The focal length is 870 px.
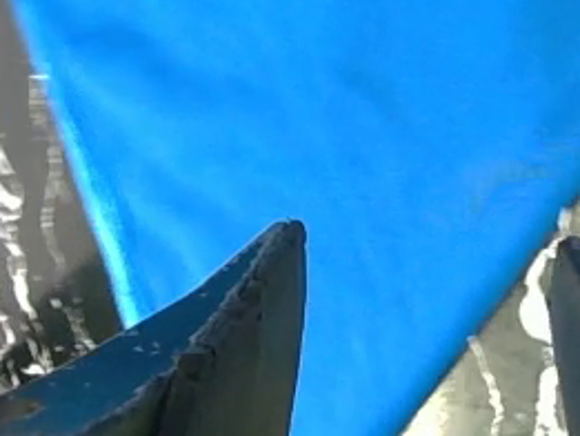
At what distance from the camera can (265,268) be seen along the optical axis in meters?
0.12

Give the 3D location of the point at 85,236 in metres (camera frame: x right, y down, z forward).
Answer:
(-0.085, 0.007, 0.389)

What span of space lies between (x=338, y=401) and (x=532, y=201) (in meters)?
0.12

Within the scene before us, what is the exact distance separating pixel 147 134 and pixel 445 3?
145 millimetres

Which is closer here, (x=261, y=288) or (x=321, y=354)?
(x=261, y=288)

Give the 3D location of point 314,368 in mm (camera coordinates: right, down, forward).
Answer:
(9, 51, 304)

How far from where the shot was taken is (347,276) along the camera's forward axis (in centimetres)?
27.4

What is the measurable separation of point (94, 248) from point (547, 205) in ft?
0.75

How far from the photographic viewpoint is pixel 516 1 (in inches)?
7.52

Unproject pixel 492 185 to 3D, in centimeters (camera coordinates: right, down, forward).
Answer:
(5.1, -0.8, 21.8)

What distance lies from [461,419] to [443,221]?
7.1 cm

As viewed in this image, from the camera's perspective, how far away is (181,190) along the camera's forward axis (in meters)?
0.32

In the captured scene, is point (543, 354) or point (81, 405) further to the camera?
point (543, 354)

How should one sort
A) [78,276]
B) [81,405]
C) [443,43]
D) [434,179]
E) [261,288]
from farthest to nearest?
1. [78,276]
2. [434,179]
3. [443,43]
4. [261,288]
5. [81,405]

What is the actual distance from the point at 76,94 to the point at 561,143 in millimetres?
203

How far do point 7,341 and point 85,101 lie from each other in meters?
0.20

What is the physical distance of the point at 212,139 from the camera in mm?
295

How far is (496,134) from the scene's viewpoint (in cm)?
21.1

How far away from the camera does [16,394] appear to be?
0.09 meters

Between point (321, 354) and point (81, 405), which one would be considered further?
point (321, 354)

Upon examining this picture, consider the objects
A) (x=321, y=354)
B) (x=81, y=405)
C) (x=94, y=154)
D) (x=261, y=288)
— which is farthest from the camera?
(x=94, y=154)

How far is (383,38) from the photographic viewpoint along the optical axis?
0.738ft

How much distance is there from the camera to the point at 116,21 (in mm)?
305
